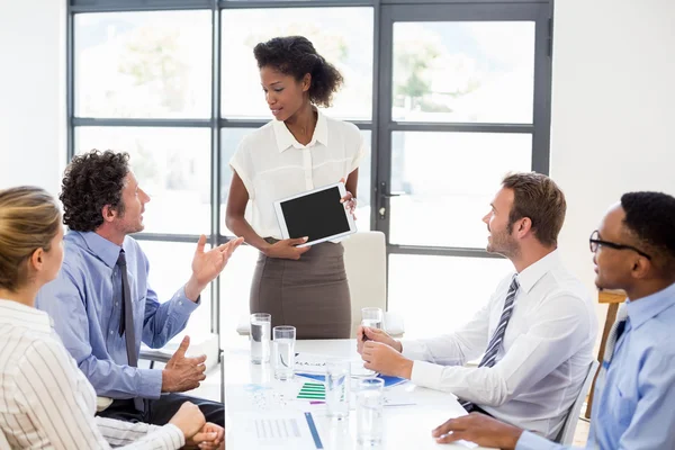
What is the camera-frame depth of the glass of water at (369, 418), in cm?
188.8
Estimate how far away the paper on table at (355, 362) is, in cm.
252.3
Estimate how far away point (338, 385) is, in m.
2.027
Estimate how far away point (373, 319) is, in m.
2.523
